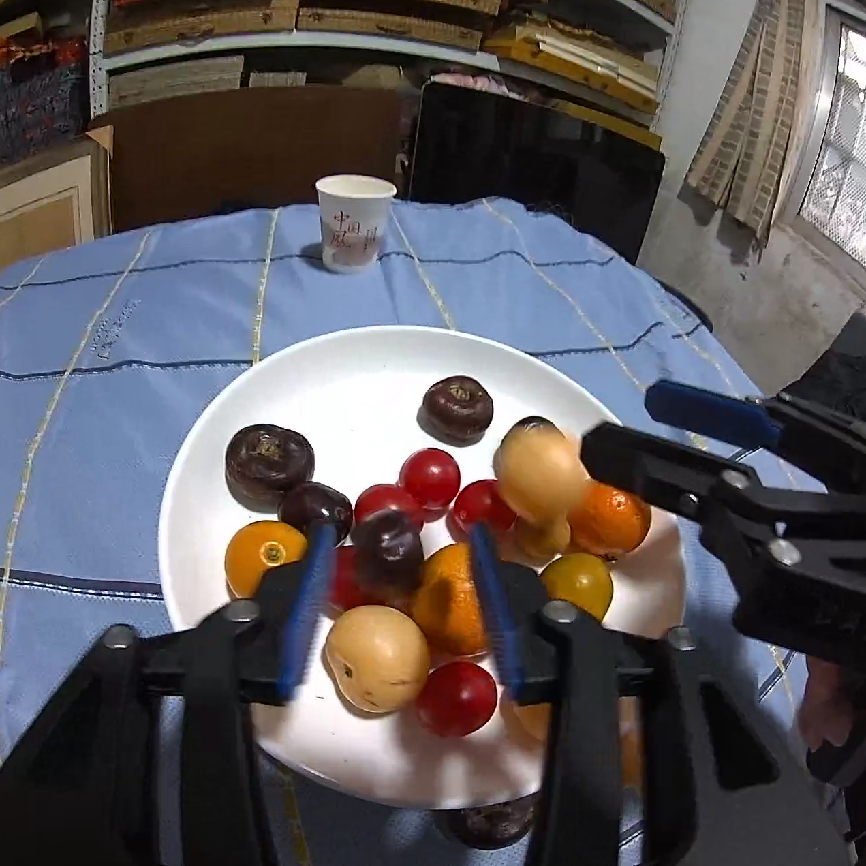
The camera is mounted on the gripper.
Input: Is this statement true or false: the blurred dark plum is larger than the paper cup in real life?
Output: False.
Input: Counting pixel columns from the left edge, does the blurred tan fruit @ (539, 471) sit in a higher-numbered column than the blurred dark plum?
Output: Yes.
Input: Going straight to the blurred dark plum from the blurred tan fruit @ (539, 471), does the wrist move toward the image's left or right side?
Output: Left.
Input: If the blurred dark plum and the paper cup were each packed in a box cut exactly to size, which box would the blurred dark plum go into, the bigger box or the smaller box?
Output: The smaller box.
